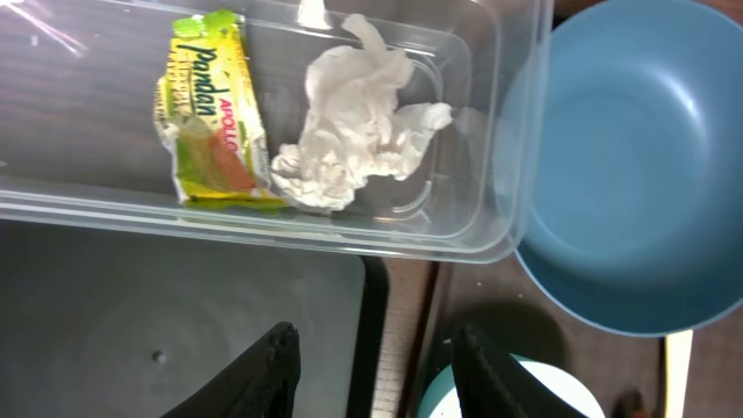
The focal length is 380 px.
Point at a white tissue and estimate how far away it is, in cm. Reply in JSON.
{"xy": [365, 139], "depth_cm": 20.4}
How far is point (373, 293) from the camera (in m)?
0.254
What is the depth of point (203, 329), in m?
0.242
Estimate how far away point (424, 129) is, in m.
0.231
